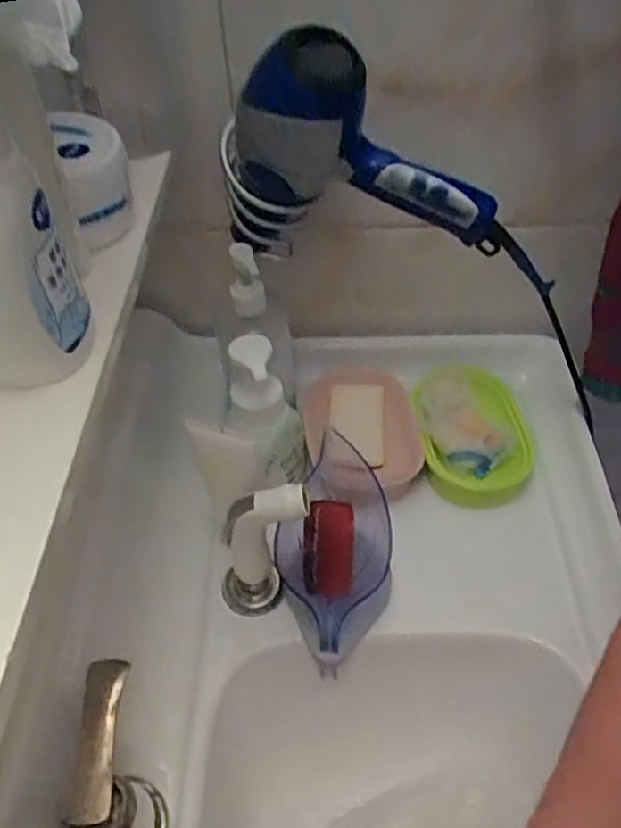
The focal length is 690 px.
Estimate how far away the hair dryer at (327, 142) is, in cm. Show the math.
Edges: (234, 195), (493, 197)
Physical size ≈ 20.1 cm
Size in the image = √((493 - 234)² + (197 - 195)²) = 259 px
Distance = focal length · physical size / size in the image = 690 · 20.1 / 259 = 53.5 cm
